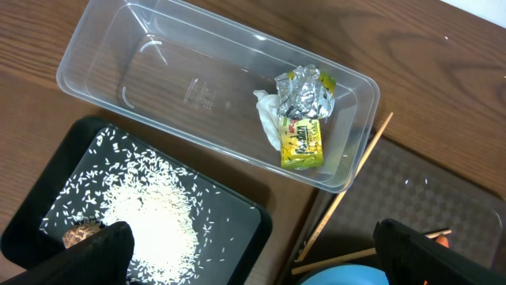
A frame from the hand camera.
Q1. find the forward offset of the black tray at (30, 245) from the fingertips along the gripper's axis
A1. 6.1 inches.

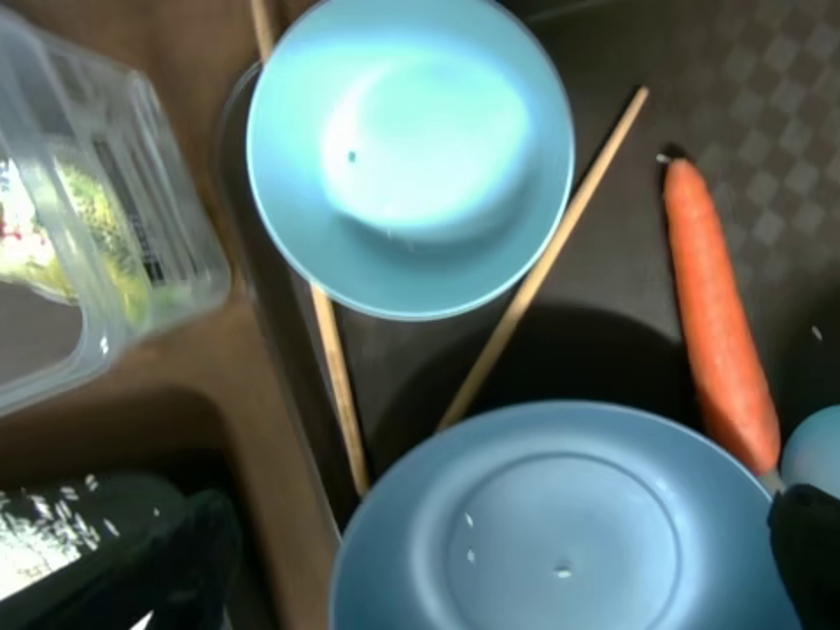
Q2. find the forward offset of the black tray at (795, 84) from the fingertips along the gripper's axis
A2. 7.3 inches.

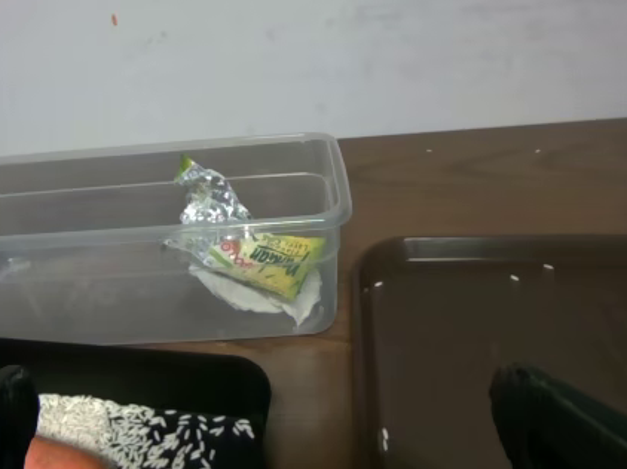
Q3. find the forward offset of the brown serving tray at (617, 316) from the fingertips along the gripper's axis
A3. 7.2 inches.

